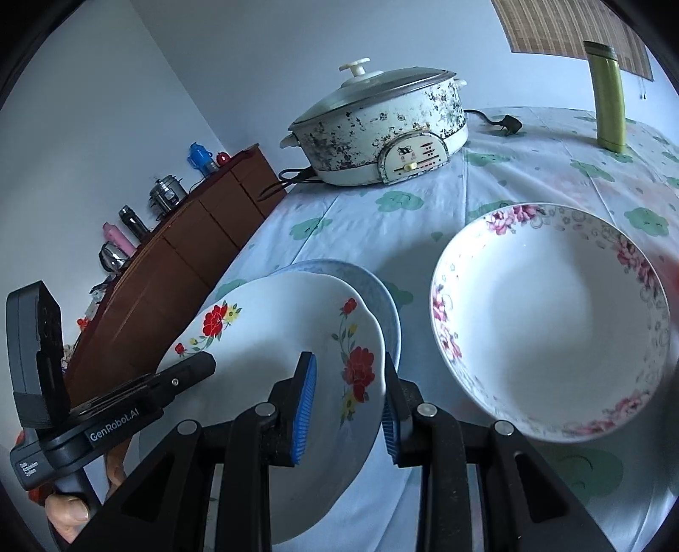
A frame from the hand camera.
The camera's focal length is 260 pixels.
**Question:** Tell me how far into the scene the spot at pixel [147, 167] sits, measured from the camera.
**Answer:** It's roughly 150.4cm from the lens.

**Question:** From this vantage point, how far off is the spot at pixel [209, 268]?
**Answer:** About 176.4cm from the camera.

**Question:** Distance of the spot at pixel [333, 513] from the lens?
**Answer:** Roughly 11.1cm from the viewpoint.

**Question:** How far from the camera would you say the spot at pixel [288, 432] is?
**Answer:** 6.9cm, roughly.

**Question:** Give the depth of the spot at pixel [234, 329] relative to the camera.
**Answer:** Around 17.8cm.

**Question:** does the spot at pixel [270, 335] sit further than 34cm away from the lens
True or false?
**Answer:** false

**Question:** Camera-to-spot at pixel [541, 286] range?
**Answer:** About 14.7cm.

